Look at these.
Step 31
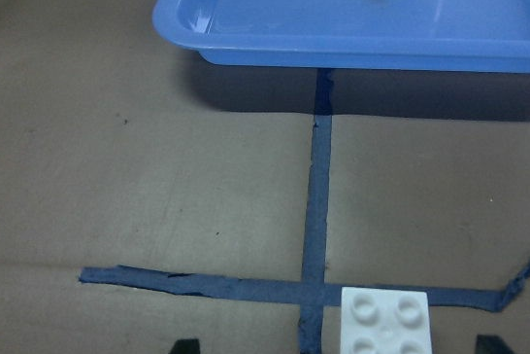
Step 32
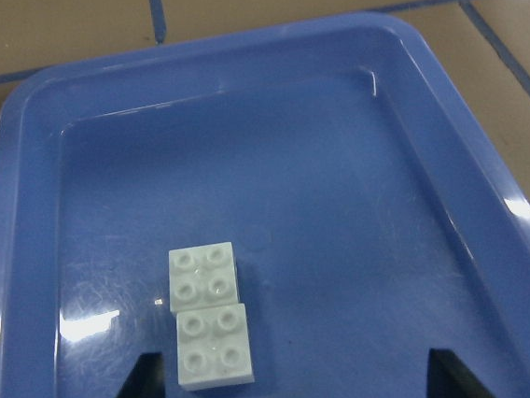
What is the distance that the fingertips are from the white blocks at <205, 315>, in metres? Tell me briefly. It measures 0.055 m.
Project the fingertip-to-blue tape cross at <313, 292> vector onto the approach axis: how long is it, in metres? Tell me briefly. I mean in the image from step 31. The blue tape cross at <313, 292>: 0.034 m.
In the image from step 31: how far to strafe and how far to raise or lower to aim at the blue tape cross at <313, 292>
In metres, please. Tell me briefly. Slide 0.007 m to the left and 0.008 m up.
